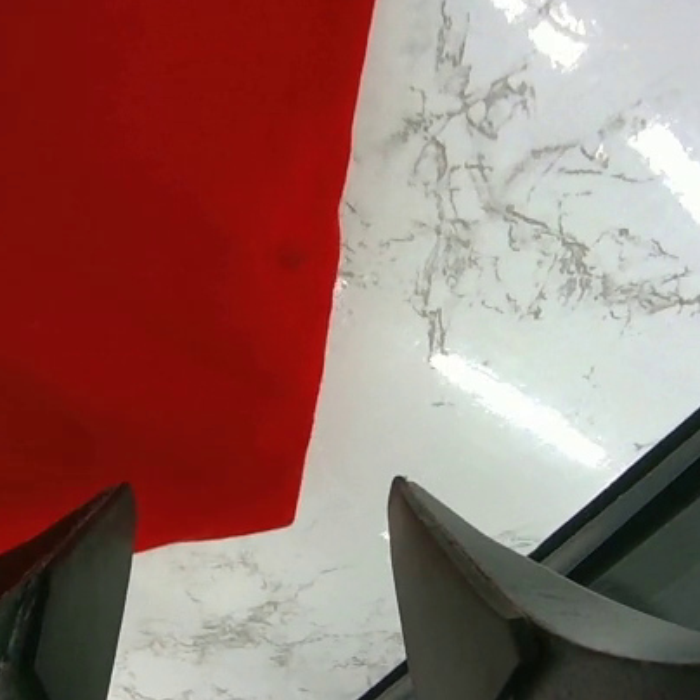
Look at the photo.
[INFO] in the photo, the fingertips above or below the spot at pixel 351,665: above
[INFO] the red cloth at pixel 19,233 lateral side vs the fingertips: left
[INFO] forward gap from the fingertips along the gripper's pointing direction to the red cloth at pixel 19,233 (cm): 4.0
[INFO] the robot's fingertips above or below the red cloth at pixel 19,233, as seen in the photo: below
